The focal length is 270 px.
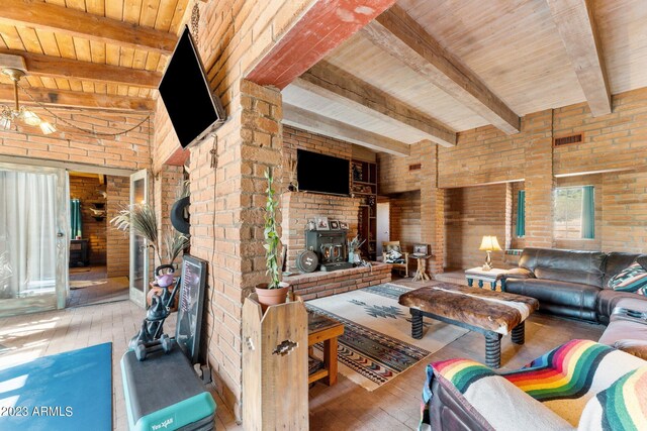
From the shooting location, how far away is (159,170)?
157 inches

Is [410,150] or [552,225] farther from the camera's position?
[410,150]

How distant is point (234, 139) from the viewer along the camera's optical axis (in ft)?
5.56

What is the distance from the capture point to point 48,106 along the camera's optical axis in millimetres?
3555

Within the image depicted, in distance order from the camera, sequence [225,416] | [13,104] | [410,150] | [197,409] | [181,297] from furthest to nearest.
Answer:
[410,150], [13,104], [181,297], [225,416], [197,409]

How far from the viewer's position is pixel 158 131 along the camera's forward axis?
4000 millimetres

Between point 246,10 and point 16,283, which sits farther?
point 16,283

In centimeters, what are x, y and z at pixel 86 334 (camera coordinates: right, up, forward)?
(-251, -126, 290)

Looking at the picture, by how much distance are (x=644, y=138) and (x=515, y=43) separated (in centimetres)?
274

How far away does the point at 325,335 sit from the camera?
196cm

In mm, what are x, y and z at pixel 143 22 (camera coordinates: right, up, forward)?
(-1593, 1705, 2424)

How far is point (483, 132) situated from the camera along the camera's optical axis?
5305mm

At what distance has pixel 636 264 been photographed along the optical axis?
3102 millimetres

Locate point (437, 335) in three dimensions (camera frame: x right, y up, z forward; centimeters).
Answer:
(121, -128, 292)

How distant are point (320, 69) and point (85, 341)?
12.4 feet

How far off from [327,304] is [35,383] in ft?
9.85

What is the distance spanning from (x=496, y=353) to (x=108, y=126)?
5397mm

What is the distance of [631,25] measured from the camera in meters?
2.51

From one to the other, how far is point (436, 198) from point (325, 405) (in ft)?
16.5

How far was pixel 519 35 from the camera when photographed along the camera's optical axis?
104 inches

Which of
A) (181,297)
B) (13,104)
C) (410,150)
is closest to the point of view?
(181,297)

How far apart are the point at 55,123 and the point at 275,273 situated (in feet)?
13.6

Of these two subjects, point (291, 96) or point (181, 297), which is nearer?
point (181, 297)
